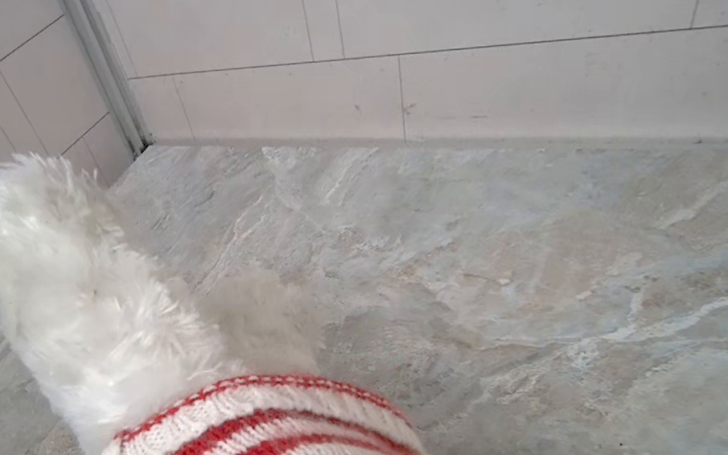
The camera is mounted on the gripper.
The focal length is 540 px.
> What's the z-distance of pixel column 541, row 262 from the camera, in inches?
18.1 in
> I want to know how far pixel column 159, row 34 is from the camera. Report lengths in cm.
70.6 cm
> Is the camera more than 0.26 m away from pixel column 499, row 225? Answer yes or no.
yes
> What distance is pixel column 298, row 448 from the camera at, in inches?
4.6 in
